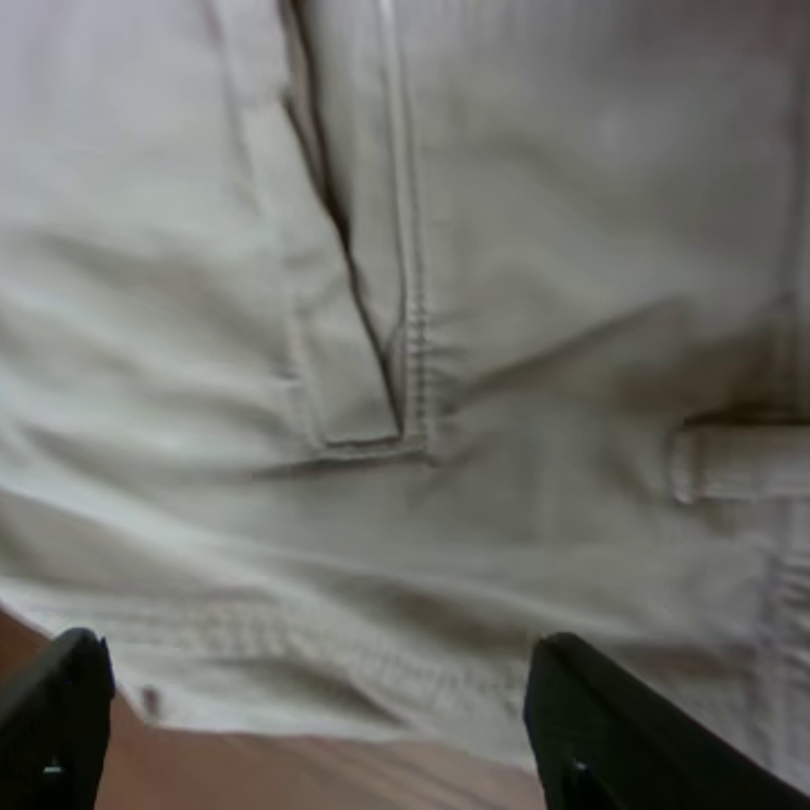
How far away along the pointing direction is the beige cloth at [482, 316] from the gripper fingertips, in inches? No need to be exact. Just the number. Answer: 3
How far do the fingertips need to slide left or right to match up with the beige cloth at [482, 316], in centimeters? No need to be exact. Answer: right: 4
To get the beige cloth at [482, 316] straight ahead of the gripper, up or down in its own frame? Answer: up
